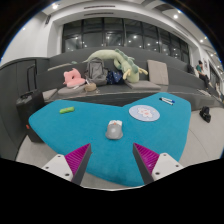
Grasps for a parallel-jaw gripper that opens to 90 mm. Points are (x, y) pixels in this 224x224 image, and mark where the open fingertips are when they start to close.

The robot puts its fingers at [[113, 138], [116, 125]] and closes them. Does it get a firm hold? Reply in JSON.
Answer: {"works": false, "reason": "too_narrow"}

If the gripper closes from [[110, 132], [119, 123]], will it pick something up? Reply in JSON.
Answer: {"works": false, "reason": "too_narrow"}

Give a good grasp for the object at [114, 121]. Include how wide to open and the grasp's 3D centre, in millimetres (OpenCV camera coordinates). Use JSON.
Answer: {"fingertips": [[105, 129], [123, 130]], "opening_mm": 82, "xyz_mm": [11, 81, 383]}

